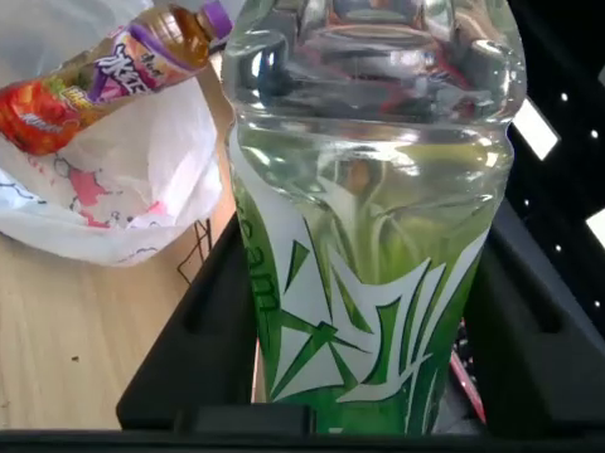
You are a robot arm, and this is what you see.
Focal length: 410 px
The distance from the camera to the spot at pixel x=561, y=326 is 8 cm.
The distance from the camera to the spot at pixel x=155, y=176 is 47 cm.
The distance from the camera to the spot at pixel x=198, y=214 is 43 cm.
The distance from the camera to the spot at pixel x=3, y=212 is 29 cm.
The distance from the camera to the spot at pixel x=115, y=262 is 37 cm.
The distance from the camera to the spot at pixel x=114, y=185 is 47 cm.
